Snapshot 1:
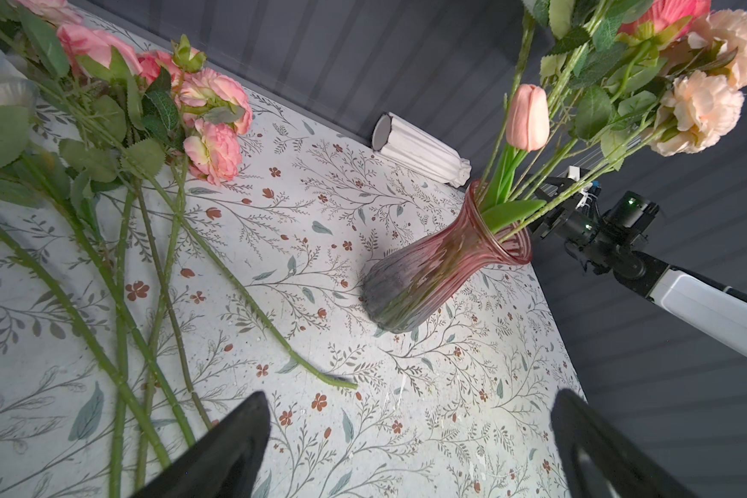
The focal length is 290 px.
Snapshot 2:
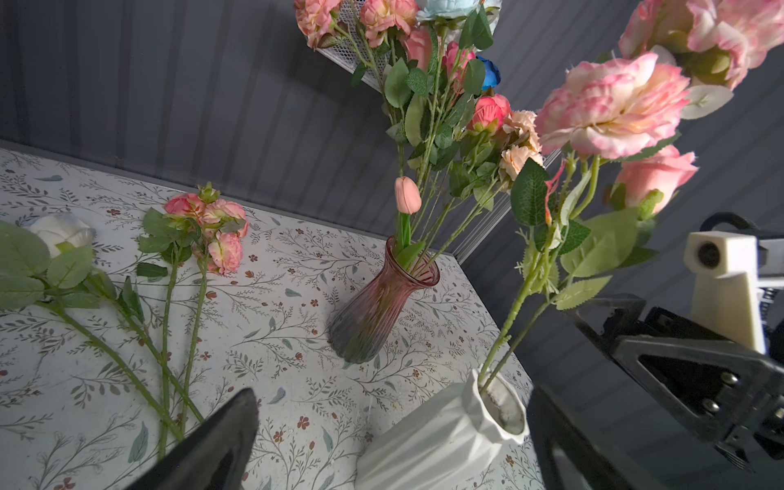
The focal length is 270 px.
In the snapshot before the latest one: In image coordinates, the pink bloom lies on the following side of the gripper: left.
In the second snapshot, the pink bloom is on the right.
